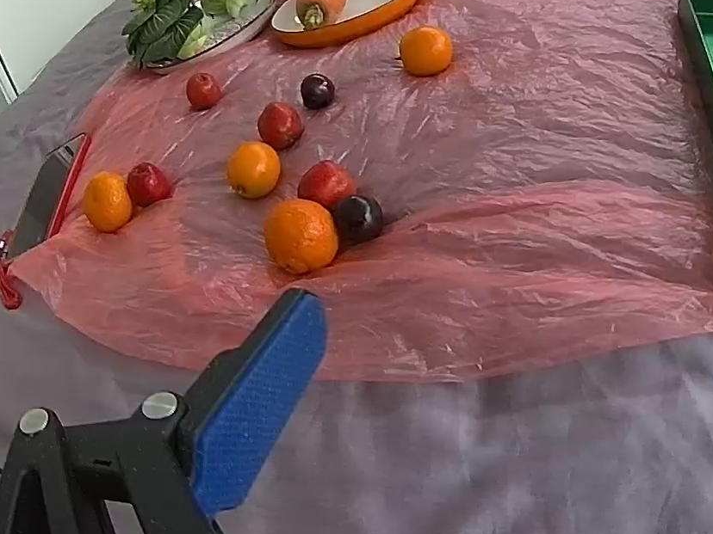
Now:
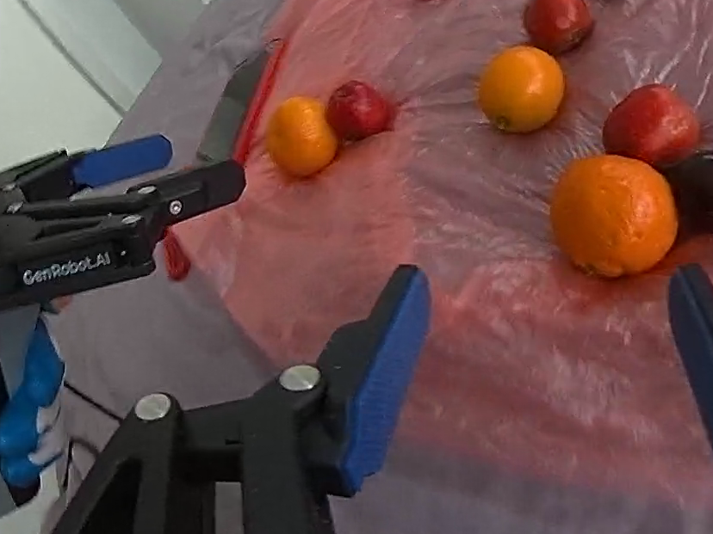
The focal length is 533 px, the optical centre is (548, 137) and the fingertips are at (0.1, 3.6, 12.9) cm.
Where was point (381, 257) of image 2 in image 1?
[164, 268]
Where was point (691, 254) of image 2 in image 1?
[346, 255]
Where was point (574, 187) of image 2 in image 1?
[275, 219]
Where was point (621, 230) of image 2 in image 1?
[300, 237]
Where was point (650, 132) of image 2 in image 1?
[322, 187]
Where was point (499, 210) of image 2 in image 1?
[237, 241]
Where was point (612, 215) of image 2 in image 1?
[295, 229]
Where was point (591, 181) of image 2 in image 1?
[284, 214]
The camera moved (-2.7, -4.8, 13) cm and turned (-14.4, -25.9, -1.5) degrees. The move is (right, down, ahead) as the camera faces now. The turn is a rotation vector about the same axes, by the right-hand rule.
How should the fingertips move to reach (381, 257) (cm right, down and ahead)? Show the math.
Same point in image 1: (164, 268)
Lens distortion: too large to triangulate
Depth by eye ≈ 19.9 cm
Right of the camera ≈ -6.6 cm
Down from the camera ≈ 4.7 cm
From the fingertips = (right, down, depth) - fingertips = (-6.6, 4.7, 19.9) - (0.1, 3.6, 12.9) = (-6.7, 1.1, 7.0) cm
Between the fingers? no
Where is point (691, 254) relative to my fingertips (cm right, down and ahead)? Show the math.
Same point in image 1: (346, 255)
Lens distortion: large, but it has little effect on this depth
Corrected for the turn = (346, 255) rotated by (14.4, 25.9, 1.5) degrees = (598, 112)
Shift in y = 112 - 254 = -142 px
Pixels from centre = 112 - 137 = -25 px
Depth = (focal length × move down - pixels from centre × move ahead) / shift = (533 × (-4.8) - (-25) × 13) / (-142) = (-2558.4 - (-325)) / (-142) = -2233.4 / (-142) = 15.7 cm
Right of the camera ≈ 4.5 cm
Down from the camera ≈ 3.6 cm
From the fingertips = (right, down, depth) - fingertips = (4.5, 3.6, 15.7) - (0.1, 3.6, 12.9) = (4.4, 0.0, 2.8) cm
Between the fingers? no
